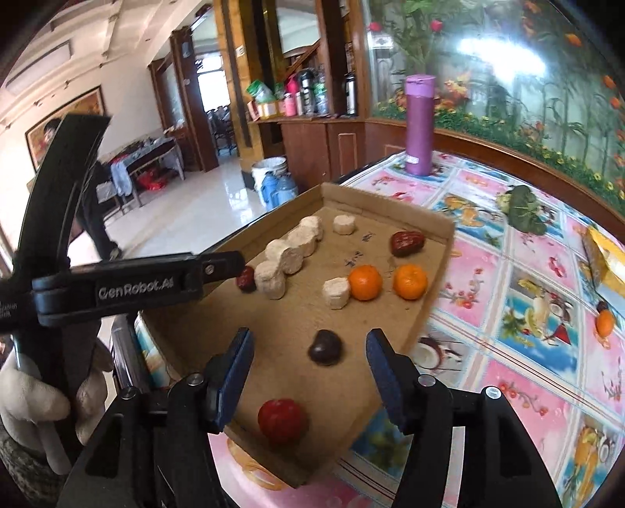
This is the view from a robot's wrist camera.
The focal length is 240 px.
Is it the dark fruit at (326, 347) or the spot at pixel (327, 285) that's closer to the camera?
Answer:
the dark fruit at (326, 347)
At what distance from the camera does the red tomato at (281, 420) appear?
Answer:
12.4 cm
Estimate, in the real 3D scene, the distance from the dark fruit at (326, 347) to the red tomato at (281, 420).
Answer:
6.1 cm
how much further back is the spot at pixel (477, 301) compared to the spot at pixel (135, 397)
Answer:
14.0 cm
